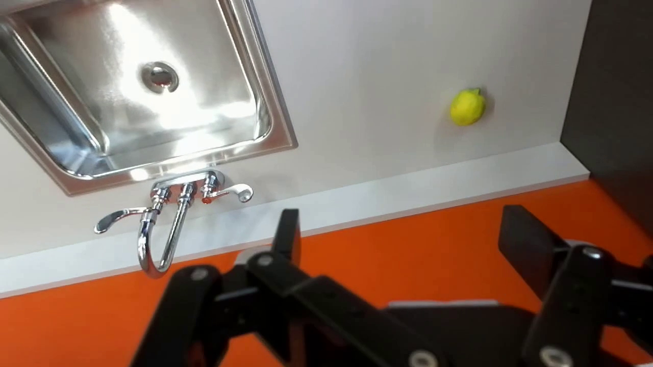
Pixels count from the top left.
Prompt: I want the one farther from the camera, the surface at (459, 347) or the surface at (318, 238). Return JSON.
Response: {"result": "surface at (318, 238)"}

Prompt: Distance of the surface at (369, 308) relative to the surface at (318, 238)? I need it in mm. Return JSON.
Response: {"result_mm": 641}

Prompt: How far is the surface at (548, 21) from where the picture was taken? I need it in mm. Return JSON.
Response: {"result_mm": 595}

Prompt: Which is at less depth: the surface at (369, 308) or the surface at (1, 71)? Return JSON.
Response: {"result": "surface at (369, 308)"}

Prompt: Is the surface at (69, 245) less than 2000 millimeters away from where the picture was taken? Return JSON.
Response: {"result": true}

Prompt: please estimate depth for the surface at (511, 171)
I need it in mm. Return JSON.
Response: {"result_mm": 730}

